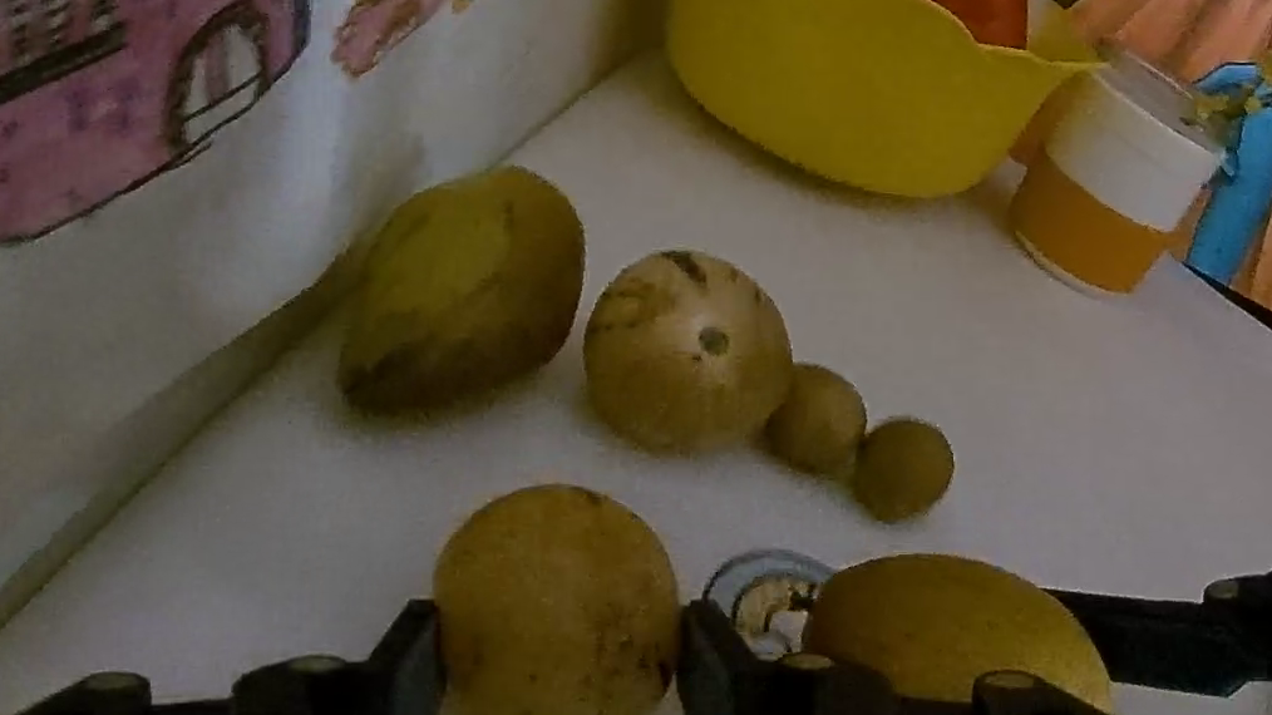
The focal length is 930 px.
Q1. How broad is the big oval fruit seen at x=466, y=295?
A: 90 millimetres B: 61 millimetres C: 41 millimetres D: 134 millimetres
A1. B

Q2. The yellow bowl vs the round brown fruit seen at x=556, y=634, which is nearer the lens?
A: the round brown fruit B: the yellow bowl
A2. A

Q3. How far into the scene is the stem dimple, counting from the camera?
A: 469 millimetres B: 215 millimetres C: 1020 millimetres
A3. B

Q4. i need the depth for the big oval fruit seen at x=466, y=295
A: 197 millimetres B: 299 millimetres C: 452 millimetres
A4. A

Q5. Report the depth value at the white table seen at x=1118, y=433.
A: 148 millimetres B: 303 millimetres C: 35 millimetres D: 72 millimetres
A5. B

